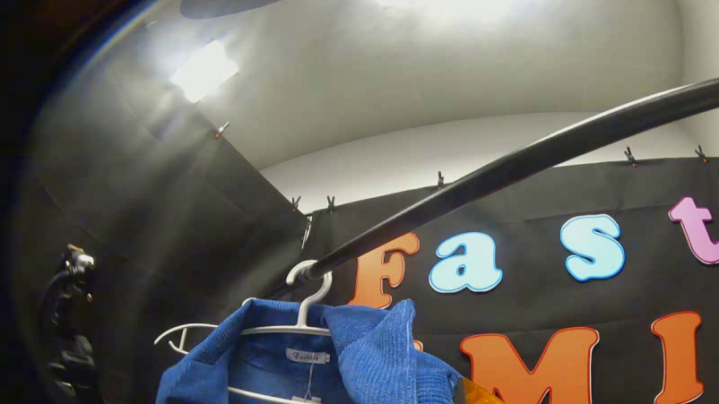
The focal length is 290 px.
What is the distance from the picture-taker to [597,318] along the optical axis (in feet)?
1.645

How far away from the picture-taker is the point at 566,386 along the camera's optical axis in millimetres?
427

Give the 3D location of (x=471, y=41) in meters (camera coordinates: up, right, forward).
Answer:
(1.160, 0.561, 1.427)

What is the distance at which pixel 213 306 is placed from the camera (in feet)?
3.021

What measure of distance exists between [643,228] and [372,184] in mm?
1420

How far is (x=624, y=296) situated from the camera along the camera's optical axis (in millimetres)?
489

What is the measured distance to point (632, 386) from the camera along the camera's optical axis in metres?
0.310

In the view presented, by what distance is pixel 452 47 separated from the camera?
1.497 metres

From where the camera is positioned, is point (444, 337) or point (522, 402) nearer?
point (522, 402)

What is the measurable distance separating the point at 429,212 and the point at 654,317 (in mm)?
794

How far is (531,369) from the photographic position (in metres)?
0.515

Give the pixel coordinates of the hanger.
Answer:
[297,328]

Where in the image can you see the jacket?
(389,374)

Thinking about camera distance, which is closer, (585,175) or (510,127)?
(585,175)

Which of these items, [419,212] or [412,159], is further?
[412,159]

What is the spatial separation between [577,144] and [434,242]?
0.940m

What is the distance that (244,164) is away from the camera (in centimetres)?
125.5

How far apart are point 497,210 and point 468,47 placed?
4.137ft

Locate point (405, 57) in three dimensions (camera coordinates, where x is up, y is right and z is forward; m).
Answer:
(1.056, 0.208, 1.621)
